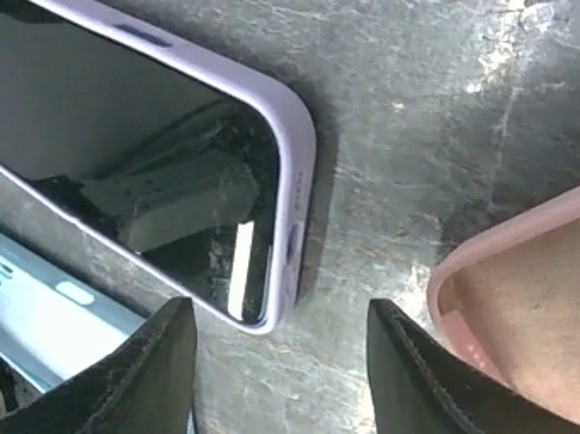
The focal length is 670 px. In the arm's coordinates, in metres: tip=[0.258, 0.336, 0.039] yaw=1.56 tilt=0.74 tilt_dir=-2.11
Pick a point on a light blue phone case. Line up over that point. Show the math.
Light blue phone case: at (50, 327)
Going straight down, the gripper lands at: (353, 257)
Offset right in the picture ≈ -0.159 m
Offset up in the picture ≈ -0.100 m
Picture right, in the arm's axes = (cos(yaw), sin(yaw)) = (cos(1.56), sin(1.56)) = (0.011, 1.000)
Picture up, in the arm's axes = (-sin(yaw), cos(yaw)) = (-1.000, 0.011)
Move = offset right × picture right + offset up × picture up = -0.159 × (0.011, 1.000) + (-0.100) × (-1.000, 0.011) = (0.098, -0.160) m
Goal = tip + move = (0.258, 0.336) + (0.098, -0.160) = (0.356, 0.176) m
Length of the move = √(0.098² + (-0.160)²) = 0.188 m
Lined up to begin with (within 0.02 m)? 0.188 ≥ 0.02, so no
